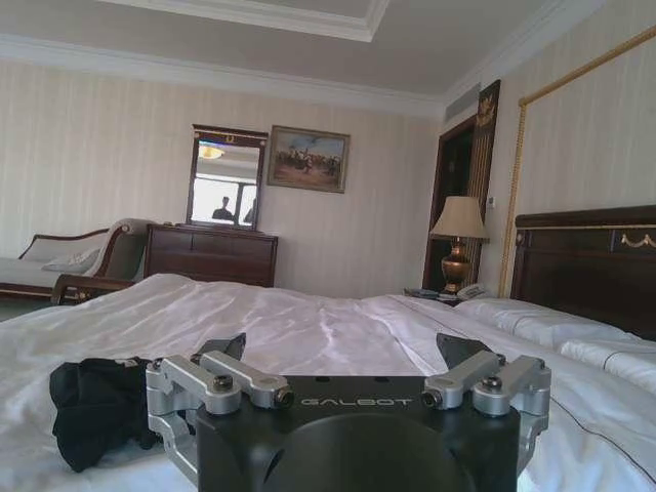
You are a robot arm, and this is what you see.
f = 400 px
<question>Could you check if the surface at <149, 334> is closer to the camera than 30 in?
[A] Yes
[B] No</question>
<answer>B</answer>
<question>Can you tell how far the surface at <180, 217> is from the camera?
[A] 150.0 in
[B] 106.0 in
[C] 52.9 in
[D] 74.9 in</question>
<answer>A</answer>
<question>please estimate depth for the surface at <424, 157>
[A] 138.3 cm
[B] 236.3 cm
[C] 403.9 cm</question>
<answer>C</answer>
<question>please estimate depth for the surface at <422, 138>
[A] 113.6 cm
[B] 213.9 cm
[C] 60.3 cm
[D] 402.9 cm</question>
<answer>D</answer>
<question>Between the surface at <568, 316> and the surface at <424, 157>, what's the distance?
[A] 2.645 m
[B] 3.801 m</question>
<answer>A</answer>
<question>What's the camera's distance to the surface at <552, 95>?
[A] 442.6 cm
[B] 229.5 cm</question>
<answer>B</answer>
